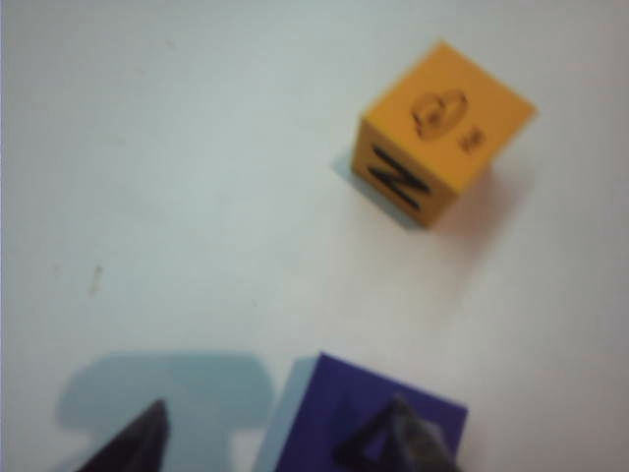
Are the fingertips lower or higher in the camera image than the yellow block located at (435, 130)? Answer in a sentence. In the camera image, the fingertips appear lower than the yellow block located at (435, 130).
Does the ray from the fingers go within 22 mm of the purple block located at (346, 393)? no
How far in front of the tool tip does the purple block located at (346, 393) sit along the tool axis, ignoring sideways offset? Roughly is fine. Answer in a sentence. The fingertips would draw level with the purple block located at (346, 393) after a forward move of 4 cm.
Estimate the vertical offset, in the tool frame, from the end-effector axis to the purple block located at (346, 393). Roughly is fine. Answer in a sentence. In the tool frame, the vertical correction needed to align with the purple block located at (346, 393) is 3 cm down.
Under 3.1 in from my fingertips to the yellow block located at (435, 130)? no
